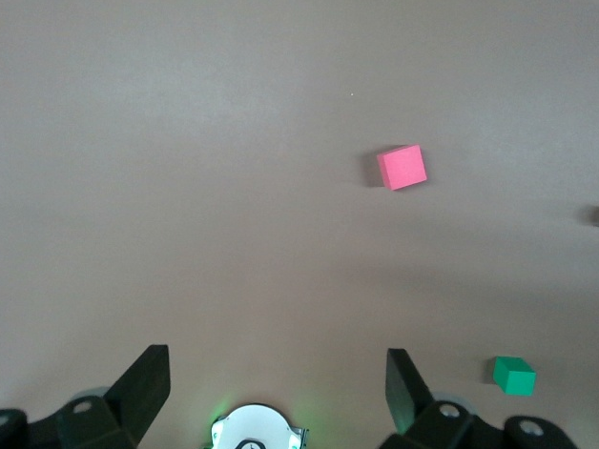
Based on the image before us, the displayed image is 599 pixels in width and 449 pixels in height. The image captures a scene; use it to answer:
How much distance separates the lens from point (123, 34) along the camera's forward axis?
637mm

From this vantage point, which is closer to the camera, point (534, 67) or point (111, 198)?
point (534, 67)

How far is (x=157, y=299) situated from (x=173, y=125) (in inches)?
13.38

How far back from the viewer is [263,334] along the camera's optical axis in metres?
0.737

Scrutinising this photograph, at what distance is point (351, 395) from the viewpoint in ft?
2.476

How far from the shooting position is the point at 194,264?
71.5 cm

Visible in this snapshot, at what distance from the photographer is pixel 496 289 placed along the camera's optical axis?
0.695 m

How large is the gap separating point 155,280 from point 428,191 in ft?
1.792

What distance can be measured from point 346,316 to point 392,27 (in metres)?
0.525

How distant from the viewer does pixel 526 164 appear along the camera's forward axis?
25.45 inches

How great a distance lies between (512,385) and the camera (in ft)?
2.223

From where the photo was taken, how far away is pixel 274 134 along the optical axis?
2.160 ft

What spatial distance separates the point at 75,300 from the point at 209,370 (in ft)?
1.000

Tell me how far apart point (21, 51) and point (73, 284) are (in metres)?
0.435

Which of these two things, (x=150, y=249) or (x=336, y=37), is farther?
(x=150, y=249)

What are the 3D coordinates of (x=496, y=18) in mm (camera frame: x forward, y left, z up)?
(603, -323, 338)

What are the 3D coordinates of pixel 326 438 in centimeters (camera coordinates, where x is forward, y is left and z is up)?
(77.8, -5.8, -45.8)

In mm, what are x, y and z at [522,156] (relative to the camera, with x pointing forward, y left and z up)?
(644, -392, 119)

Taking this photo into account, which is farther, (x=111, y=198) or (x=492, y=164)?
(x=111, y=198)

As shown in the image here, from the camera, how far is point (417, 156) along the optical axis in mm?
598

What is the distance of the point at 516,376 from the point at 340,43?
0.677m
